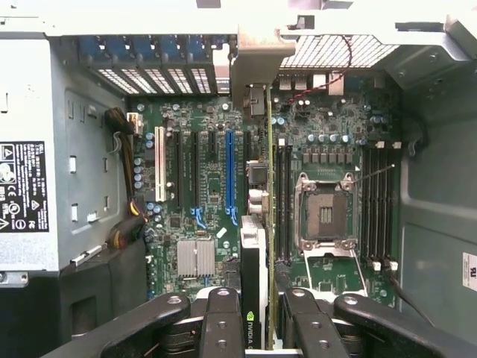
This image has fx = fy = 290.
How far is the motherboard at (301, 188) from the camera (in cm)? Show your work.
Actual span ≈ 31.7 cm
Edge pixels: (135, 183), (398, 191)
Apparent span = sqrt((398 - 135)^2 + (191 - 183)^2) = 263 px
Distance from the camera = focal length * actual span / apparent span = 290 * 31.7 / 263 = 35.0 cm
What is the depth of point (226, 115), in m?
0.349
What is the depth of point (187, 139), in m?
0.349
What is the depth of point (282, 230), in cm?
35.4
